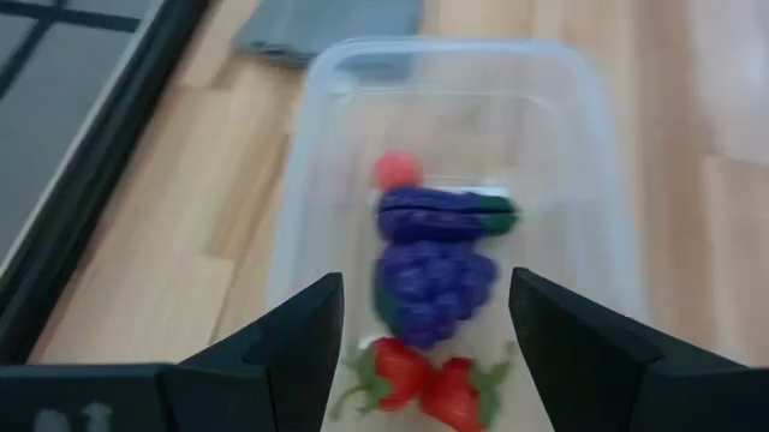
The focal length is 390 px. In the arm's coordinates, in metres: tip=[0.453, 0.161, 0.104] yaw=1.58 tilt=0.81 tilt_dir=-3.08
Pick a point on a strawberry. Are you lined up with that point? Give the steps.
Strawberry: pixel (393, 371)
Spot straight below the gripper: (420, 327)
Gap right in the picture ≈ -0.012 m
Gap up in the picture ≈ -0.016 m
Picture right, in the arm's axes = (cos(yaw), sin(yaw)) = (cos(1.58), sin(1.58)) = (-0.009, 1.000)
Picture up, in the arm's axes = (-sin(yaw), cos(yaw)) = (-1.000, -0.009)
Move = gap right × picture right + gap up × picture up = -0.012 × (-0.009, 1.000) + (-0.016) × (-1.000, -0.009) = (0.016, -0.012) m
New position = tip + move = (0.453, 0.161) + (0.016, -0.012) = (0.469, 0.149) m
Length of the move = √(0.016² + (-0.012)²) = 0.02000 m
Lined up (within 0.02 m)? 0.02000 ≥ 0.02, so no
